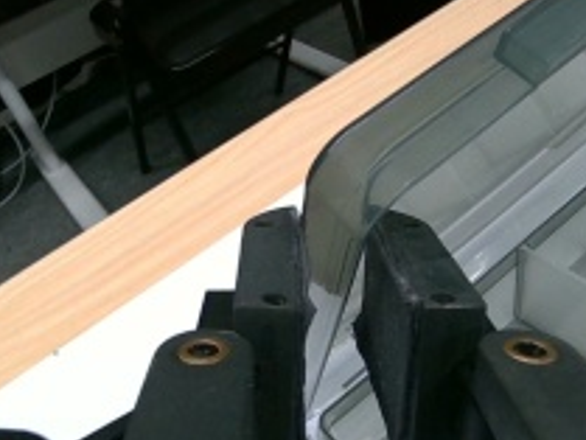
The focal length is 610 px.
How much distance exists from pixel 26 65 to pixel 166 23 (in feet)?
1.762

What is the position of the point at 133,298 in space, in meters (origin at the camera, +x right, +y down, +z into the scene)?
(-0.087, 0.043, 0.330)

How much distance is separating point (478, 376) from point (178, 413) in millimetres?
37

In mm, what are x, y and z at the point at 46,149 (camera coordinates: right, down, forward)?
(-623, -176, 1549)

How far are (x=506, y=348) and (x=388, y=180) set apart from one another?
0.033 m

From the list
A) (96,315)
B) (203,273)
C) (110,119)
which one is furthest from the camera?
(110,119)

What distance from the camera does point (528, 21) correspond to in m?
0.104

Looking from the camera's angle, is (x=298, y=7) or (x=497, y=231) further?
(x=298, y=7)

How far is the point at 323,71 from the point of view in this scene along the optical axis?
1.700 m

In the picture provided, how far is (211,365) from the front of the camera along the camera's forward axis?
7.1 cm

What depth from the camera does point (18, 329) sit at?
331mm

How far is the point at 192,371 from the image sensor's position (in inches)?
2.73

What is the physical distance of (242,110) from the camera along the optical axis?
1.695 metres

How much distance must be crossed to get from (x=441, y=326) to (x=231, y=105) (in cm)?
168.8

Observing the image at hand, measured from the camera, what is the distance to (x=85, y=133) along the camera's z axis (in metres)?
1.750

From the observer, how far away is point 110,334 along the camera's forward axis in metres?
0.285

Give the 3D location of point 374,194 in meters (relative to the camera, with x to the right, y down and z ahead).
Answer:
(0.013, -0.004, 0.095)

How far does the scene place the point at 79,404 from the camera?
0.849 feet

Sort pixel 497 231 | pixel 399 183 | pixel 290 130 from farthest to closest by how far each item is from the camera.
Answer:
pixel 290 130, pixel 497 231, pixel 399 183

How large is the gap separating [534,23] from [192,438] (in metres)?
0.086

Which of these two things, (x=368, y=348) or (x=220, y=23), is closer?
(x=368, y=348)

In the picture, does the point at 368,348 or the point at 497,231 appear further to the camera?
the point at 497,231

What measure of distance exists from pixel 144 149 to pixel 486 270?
1349 millimetres
